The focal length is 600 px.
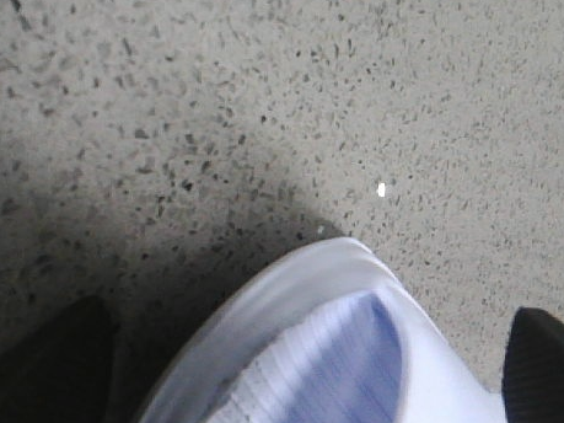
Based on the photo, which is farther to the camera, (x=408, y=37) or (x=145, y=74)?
(x=408, y=37)

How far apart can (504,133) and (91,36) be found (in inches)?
6.96

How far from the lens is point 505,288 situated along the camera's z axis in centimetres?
26.5

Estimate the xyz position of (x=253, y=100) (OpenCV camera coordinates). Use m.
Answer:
(-0.007, -0.027, 0.146)

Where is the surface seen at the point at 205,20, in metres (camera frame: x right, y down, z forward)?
(-0.017, -0.042, 0.132)

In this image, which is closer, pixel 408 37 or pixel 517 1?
pixel 408 37

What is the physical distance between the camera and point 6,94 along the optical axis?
0.107m

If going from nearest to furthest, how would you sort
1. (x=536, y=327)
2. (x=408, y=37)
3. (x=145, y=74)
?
1. (x=536, y=327)
2. (x=145, y=74)
3. (x=408, y=37)

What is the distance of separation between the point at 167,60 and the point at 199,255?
0.045 m

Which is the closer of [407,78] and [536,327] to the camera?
[536,327]

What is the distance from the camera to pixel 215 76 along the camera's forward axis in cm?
13.7

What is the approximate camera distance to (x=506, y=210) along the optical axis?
254 mm

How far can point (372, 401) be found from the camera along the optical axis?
14.4 centimetres

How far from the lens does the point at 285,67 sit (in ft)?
0.496

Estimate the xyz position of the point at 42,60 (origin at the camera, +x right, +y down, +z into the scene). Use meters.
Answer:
(-0.043, -0.027, 0.110)

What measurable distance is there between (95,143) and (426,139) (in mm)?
119

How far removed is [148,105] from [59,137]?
0.064ft

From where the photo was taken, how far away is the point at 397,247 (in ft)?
0.658

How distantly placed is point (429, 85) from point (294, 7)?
6.7 cm

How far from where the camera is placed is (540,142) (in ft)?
0.867

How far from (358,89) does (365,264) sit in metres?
0.052

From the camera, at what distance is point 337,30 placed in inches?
6.36

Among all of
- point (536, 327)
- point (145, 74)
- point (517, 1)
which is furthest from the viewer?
point (517, 1)
